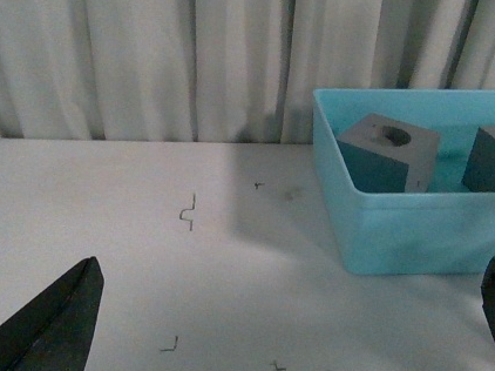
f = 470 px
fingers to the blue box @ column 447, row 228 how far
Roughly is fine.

about 37cm

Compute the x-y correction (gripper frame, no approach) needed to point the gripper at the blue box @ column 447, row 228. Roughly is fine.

right by 18cm; down by 19cm

